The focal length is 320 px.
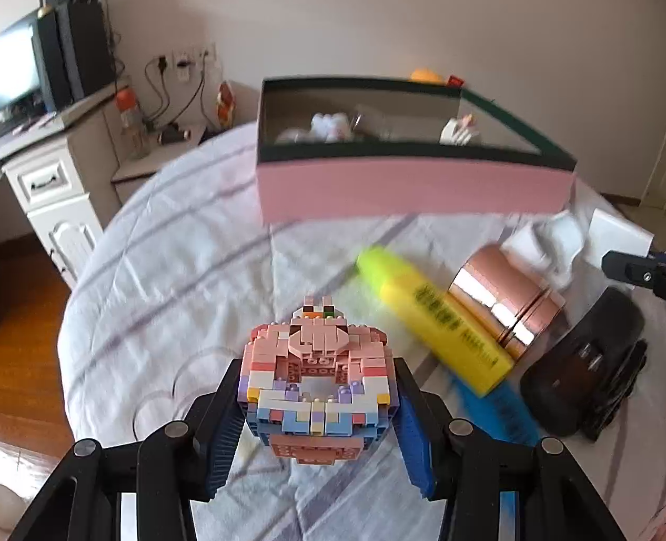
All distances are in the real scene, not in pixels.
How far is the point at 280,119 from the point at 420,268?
0.918 feet

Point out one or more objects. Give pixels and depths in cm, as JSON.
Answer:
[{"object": "bed", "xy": [175, 263], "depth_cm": 18.7}]

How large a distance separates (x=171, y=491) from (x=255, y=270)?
0.474 feet

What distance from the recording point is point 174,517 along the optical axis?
44mm

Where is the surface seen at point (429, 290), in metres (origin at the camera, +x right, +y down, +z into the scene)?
(0.048, 0.010, 0.156)

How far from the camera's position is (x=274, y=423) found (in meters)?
0.087

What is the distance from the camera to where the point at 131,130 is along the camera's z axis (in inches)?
34.37

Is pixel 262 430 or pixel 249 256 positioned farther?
pixel 249 256

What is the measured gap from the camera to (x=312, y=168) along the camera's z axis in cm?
20.1

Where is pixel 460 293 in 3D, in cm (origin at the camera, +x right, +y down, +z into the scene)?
(6.3, 1.1, 15.2)

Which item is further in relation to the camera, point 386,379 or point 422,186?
point 422,186

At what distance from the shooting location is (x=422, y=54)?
113.6 centimetres

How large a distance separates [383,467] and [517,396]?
0.076 m

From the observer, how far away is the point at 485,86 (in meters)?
1.261

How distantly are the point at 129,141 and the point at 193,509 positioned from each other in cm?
117.7

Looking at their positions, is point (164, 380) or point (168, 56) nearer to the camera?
point (164, 380)

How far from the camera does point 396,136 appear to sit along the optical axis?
347 mm

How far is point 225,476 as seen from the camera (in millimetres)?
73
